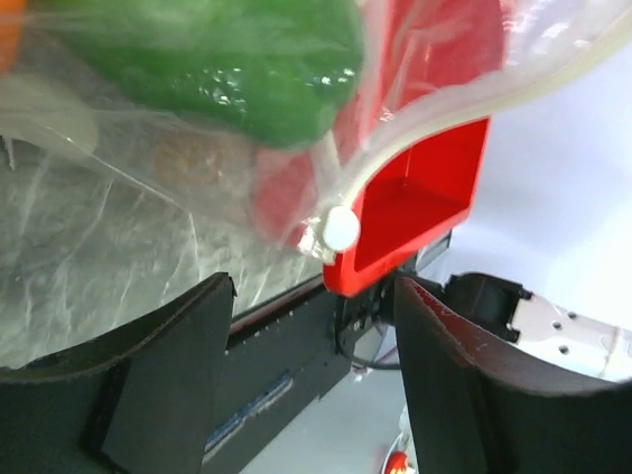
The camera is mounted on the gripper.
Tell me which of the spot at column 421, row 356 and the spot at column 547, row 148 sits nearer to the lens.
=> spot at column 421, row 356
What's the depth to the spot at column 331, row 414 in centimetres?
=> 47.9
Find the depth of the spot at column 617, row 313. Use centimetres.
=> 63.4
